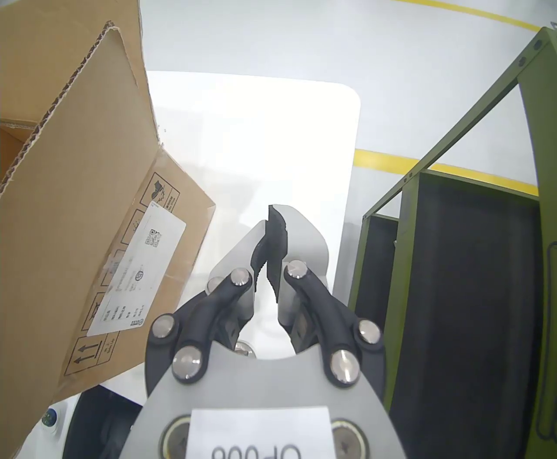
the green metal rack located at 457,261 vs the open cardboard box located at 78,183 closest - The open cardboard box
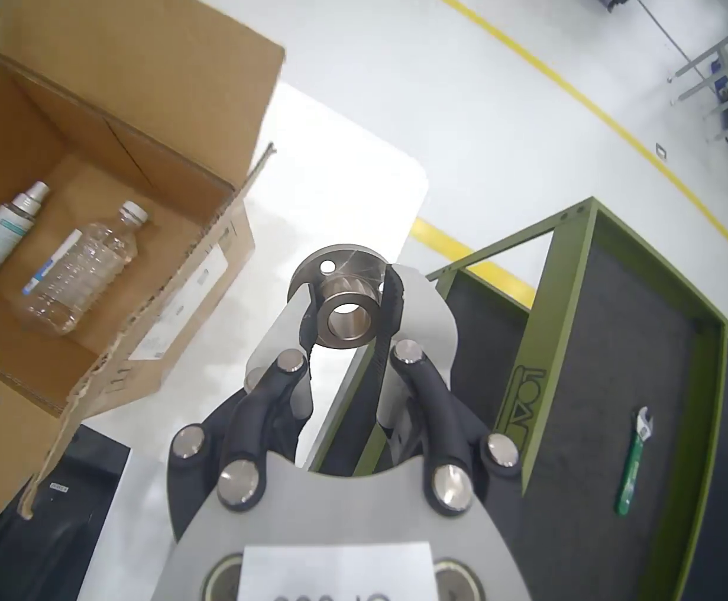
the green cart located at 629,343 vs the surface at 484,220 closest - The green cart located at 629,343
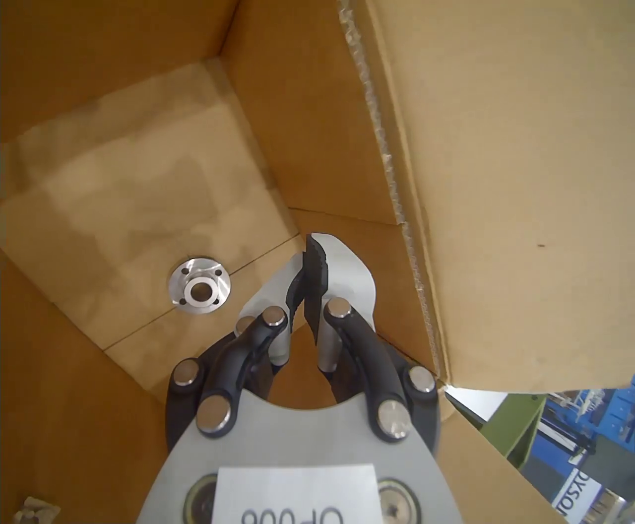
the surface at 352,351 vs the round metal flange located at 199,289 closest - The surface at 352,351
